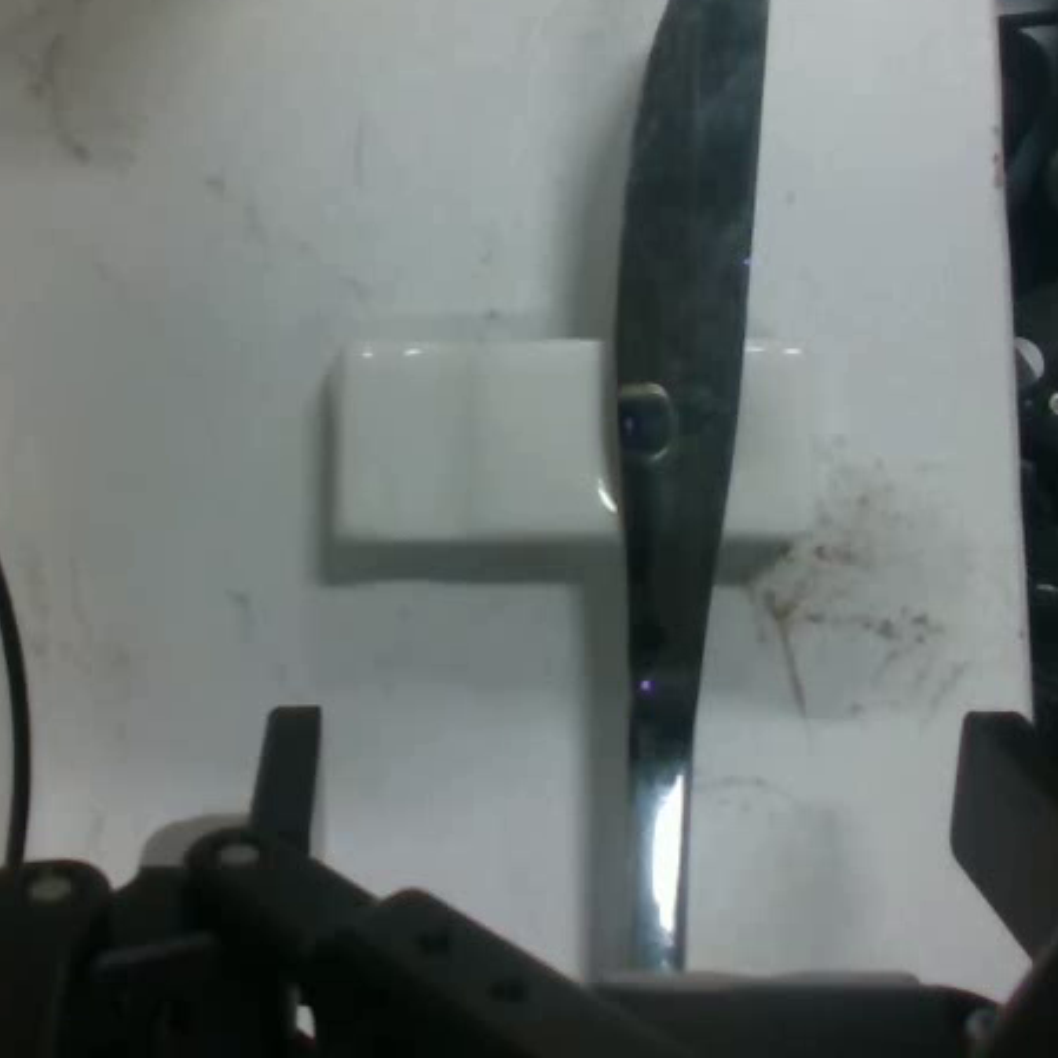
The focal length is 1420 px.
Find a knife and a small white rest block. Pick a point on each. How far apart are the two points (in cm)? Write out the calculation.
Knife: pixel (691, 180), depth ≈ 19.8 cm
Small white rest block: pixel (472, 444), depth ≈ 20.8 cm
Gap in the image plane ≈ 4.7 cm
Depth gap = 20.8 - 19.8 = 1.0 cm
Distance = sqrt(gap in the image plane^2 + depth gap^2) = sqrt(4.7^2 + 1.0^2) = 4.8 cm
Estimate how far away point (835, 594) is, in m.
0.22
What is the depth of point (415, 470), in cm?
20.8
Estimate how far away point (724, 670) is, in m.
0.22
